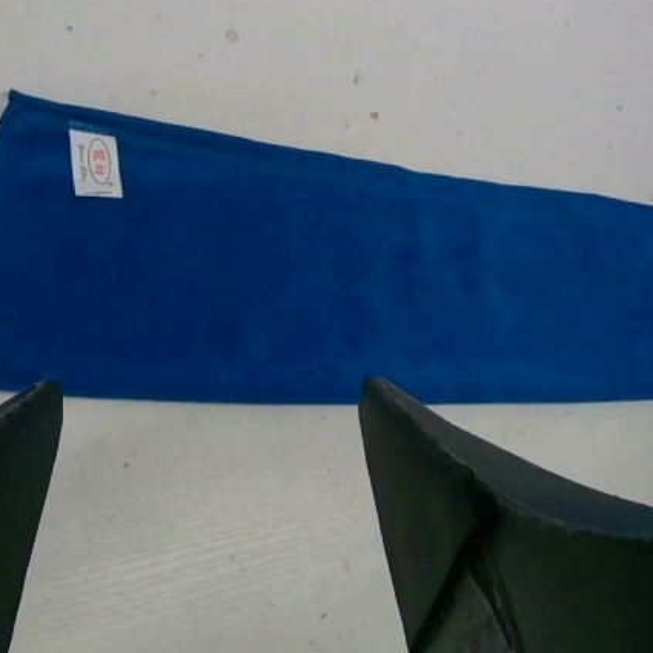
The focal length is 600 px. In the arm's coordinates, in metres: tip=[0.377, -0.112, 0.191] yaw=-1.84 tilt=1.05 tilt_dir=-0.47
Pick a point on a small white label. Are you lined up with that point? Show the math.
Small white label: pixel (92, 152)
Spot straight below the gripper: (110, 390)
Offset right in the image: about -0.014 m
Offset up in the image: about 0.127 m
Image right, in the arm's axes = (cos(yaw), sin(yaw)) = (cos(-1.84), sin(-1.84)) = (-0.266, -0.964)
Image up, in the arm's axes = (-sin(yaw), cos(yaw)) = (0.964, -0.266)
Move = offset right * image right + offset up * image up = -0.014 * (-0.266, -0.964) + 0.127 * (0.964, -0.266) = (0.126, -0.020) m
Goal = tip + move = (0.377, -0.112) + (0.126, -0.020) = (0.503, -0.132) m
Distance to move = sqrt(0.126^2 + (-0.020)^2) = 0.128 m
Lined up (within 0.02 m)? 0.128 >= 0.02, so no
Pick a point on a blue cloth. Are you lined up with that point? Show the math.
Blue cloth: pixel (254, 272)
Spot straight below the gripper: (110, 390)
Offset right in the image: about 0.079 m
Offset up in the image: about 0.067 m
Image right, in the arm's axes = (cos(yaw), sin(yaw)) = (cos(-1.84), sin(-1.84)) = (-0.266, -0.964)
Image up, in the arm's axes = (-sin(yaw), cos(yaw)) = (0.964, -0.266)
Move = offset right * image right + offset up * image up = 0.079 * (-0.266, -0.964) + 0.067 * (0.964, -0.266) = (0.044, -0.094) m
Goal = tip + move = (0.377, -0.112) + (0.044, -0.094) = (0.421, -0.206) m
Distance to move = sqrt(0.044^2 + (-0.094)^2) = 0.104 m
Lined up (within 0.02 m)? 0.104 >= 0.02, so no
